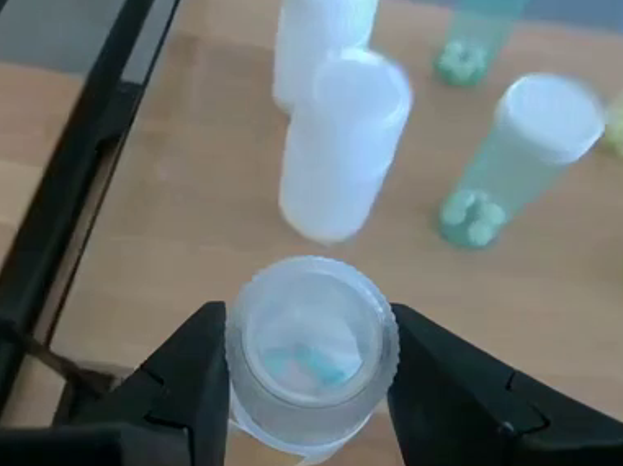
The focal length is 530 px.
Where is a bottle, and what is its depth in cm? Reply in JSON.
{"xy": [548, 128], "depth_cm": 13.9}
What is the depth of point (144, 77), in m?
0.224
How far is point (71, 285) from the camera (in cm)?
17.9
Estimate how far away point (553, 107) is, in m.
0.143
